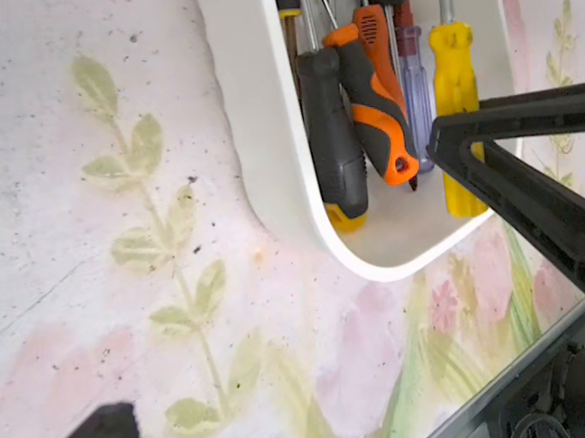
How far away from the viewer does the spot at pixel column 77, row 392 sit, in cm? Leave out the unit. 24.2
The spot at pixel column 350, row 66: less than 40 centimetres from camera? yes
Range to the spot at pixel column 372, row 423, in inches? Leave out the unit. 13.4
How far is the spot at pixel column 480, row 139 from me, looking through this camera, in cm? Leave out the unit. 19.7
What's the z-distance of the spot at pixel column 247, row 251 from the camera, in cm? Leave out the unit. 28.4
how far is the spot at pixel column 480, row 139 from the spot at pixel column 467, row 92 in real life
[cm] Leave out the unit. 1.8
